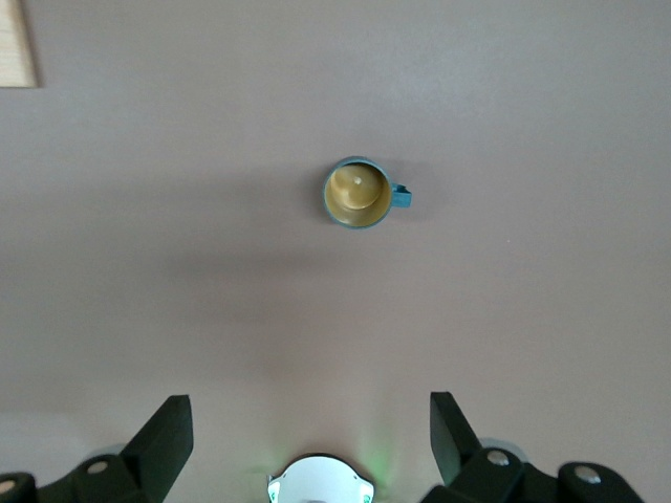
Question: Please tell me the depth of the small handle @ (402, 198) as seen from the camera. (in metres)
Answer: The depth is 0.51 metres.

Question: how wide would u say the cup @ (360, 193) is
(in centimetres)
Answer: That'd be about 10 centimetres.

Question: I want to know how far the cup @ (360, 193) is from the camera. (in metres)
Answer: The camera is 0.57 metres from the cup @ (360, 193).

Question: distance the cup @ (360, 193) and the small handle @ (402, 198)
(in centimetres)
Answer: Estimated: 8 centimetres.

